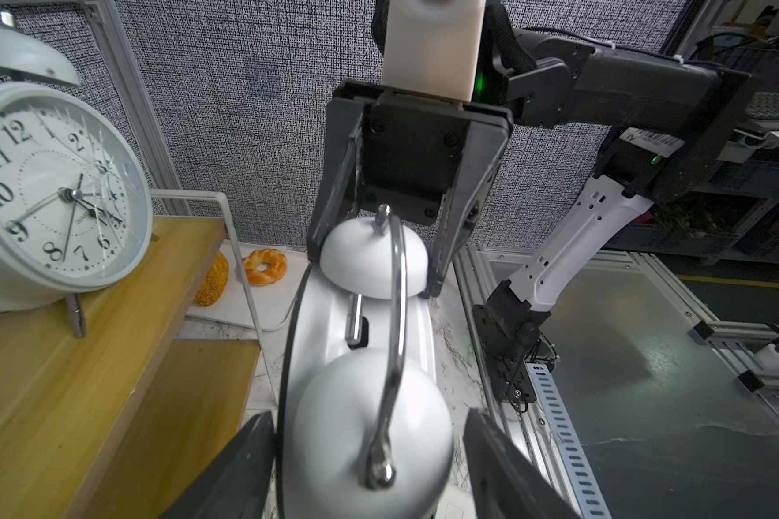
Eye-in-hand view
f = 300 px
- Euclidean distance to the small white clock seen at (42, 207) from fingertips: 19.2 cm
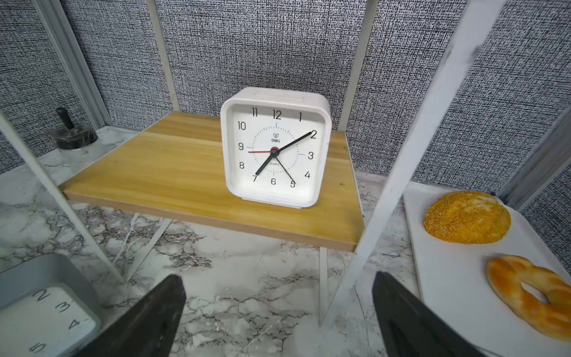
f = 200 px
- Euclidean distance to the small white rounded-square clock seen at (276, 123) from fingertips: 10.8 cm
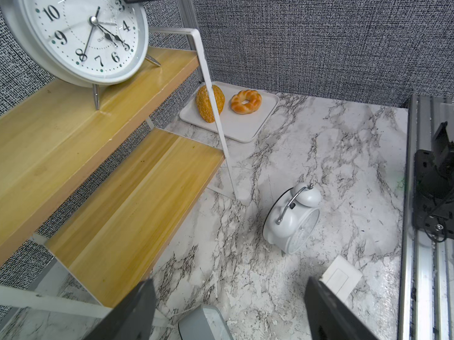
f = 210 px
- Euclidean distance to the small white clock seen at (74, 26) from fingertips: 23.9 cm
